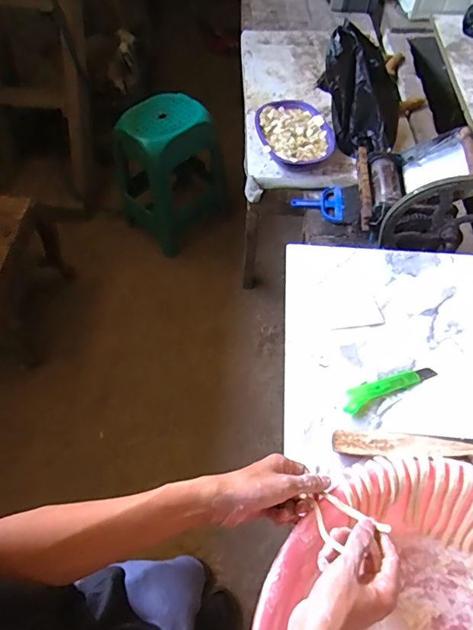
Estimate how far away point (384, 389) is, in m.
0.685
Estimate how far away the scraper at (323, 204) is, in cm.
126.3
